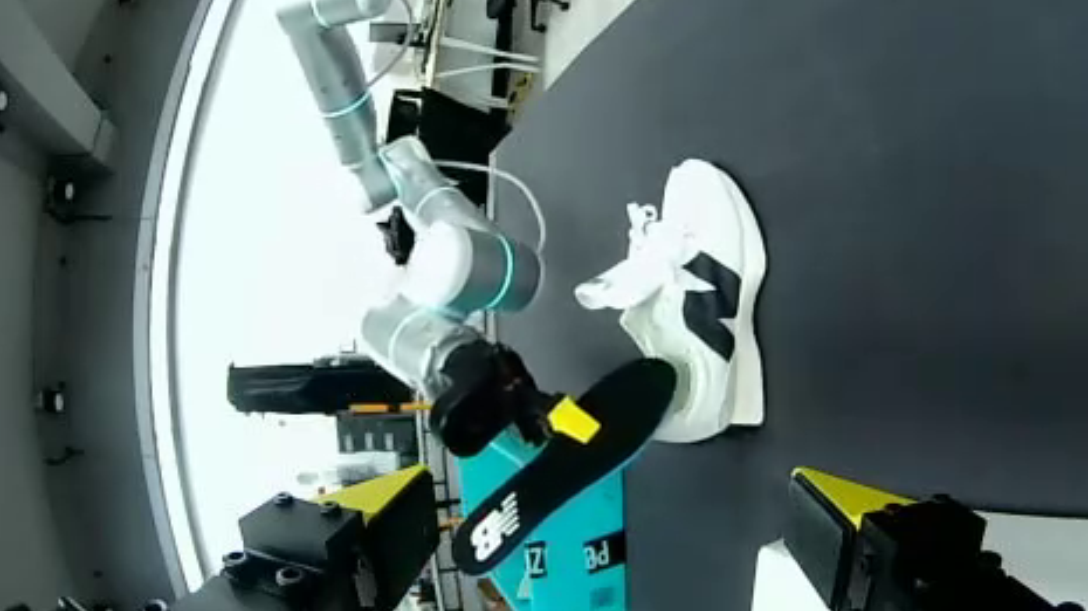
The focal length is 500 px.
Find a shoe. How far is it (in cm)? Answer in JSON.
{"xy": [689, 279], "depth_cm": 46.4}
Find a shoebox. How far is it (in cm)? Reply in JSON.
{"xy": [562, 581], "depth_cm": 62.3}
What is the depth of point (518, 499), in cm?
37.2
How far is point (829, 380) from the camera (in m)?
0.40
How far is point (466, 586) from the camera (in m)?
3.33
